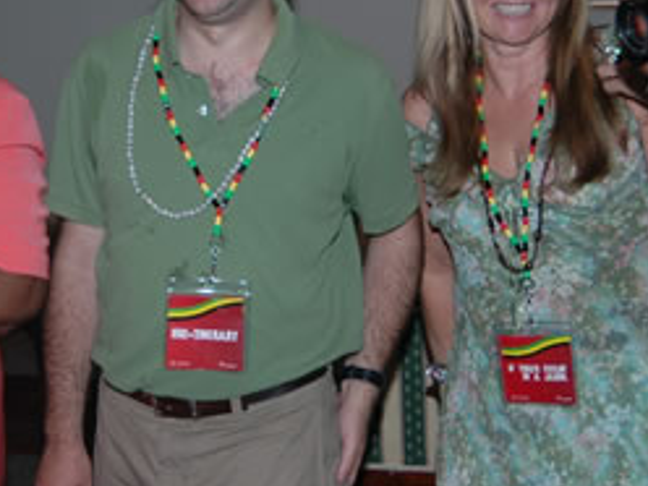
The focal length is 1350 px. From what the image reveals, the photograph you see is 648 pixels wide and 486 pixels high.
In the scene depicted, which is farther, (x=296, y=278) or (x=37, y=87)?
(x=37, y=87)

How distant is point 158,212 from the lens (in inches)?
86.7

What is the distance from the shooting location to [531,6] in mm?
2253

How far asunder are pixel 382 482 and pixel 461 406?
1417 mm

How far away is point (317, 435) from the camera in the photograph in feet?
7.27

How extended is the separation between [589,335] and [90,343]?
0.84 m

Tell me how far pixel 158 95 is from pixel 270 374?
50 centimetres

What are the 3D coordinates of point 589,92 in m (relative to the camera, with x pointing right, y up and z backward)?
(0.43, 0.24, -2.23)

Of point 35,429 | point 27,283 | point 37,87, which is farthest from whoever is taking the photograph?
point 37,87

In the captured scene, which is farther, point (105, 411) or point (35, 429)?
point (35, 429)

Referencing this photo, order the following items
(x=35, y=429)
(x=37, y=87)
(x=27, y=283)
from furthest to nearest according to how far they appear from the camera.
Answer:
(x=37, y=87)
(x=35, y=429)
(x=27, y=283)

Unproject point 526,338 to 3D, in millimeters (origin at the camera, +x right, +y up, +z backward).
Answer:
(319, -151, -2170)

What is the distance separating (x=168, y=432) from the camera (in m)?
2.19

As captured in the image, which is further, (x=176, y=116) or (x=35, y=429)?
(x=35, y=429)

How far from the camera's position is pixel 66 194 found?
7.47 ft

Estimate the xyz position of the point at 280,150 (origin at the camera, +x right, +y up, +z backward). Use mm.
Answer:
(-70, 150, -2188)

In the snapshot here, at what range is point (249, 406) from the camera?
218 centimetres

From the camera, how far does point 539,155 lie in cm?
223

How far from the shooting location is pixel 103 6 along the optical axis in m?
7.41

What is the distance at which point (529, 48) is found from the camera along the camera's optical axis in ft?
7.57

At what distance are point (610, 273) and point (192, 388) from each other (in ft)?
2.28

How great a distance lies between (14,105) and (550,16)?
2.92 feet

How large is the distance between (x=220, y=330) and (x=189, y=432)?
0.18m
